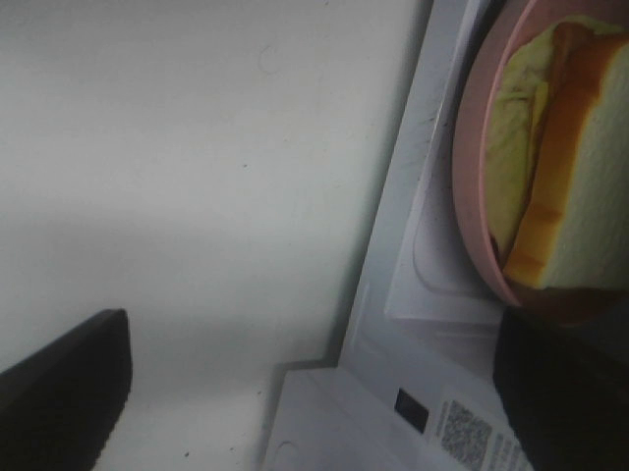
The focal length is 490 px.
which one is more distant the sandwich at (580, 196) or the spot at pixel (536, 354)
the sandwich at (580, 196)

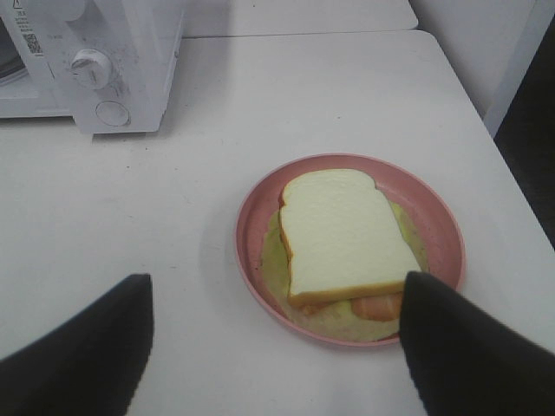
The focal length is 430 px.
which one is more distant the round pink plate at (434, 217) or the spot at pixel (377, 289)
the round pink plate at (434, 217)

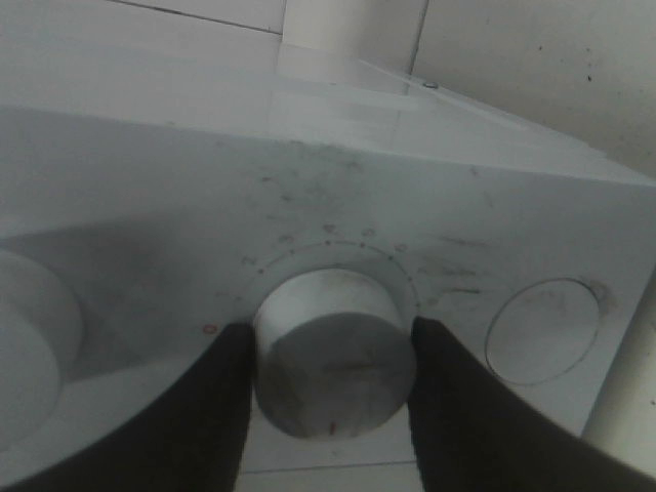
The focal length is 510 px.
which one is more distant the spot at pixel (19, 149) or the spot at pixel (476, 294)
the spot at pixel (476, 294)

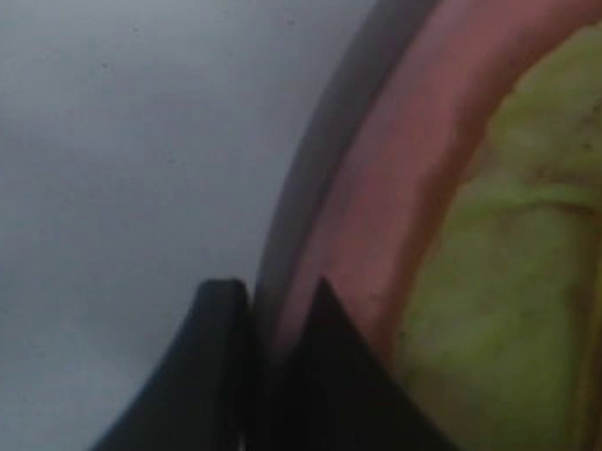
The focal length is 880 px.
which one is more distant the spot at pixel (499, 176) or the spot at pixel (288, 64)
the spot at pixel (288, 64)

